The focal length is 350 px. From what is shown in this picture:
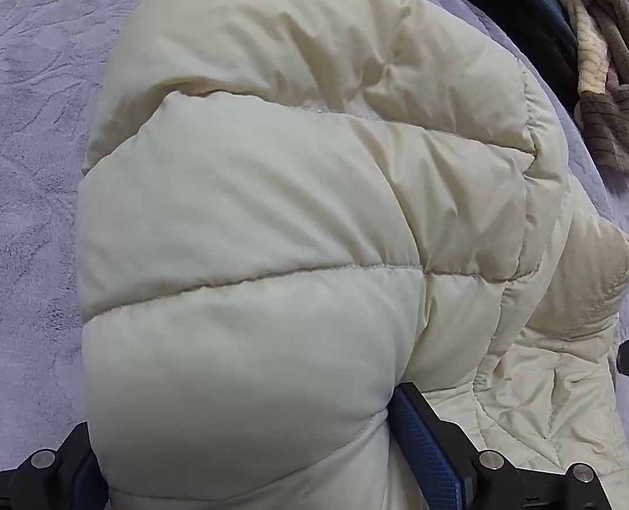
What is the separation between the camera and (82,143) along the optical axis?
139 millimetres

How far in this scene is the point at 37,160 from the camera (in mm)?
128

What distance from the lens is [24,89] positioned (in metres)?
0.13

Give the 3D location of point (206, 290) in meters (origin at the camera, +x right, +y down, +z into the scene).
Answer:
(-0.020, 0.006, 0.062)

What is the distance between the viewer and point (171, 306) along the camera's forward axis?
0.200 feet

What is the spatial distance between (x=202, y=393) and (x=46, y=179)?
0.14 m

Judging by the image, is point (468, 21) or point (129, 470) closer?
point (129, 470)

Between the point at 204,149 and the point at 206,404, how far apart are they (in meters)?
0.05

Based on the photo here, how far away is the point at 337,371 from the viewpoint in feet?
0.23

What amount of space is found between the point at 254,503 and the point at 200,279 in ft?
0.17

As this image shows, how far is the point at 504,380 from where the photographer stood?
6.71 inches

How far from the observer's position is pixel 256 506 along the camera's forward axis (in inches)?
2.48

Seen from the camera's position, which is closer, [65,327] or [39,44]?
[65,327]

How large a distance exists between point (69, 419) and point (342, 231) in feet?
0.43

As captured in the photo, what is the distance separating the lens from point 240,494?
0.06m

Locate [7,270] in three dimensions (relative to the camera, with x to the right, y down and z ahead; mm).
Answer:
(-133, 3, 112)

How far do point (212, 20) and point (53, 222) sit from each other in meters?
0.11

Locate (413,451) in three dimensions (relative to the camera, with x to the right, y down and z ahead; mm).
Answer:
(29, 53, 84)

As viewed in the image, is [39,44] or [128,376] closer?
[128,376]

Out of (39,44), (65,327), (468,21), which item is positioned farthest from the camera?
(468,21)

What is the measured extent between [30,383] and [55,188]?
0.09 meters

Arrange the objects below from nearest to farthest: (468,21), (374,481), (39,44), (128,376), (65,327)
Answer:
(128,376) → (374,481) → (65,327) → (39,44) → (468,21)

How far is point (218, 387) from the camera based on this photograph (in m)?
0.06
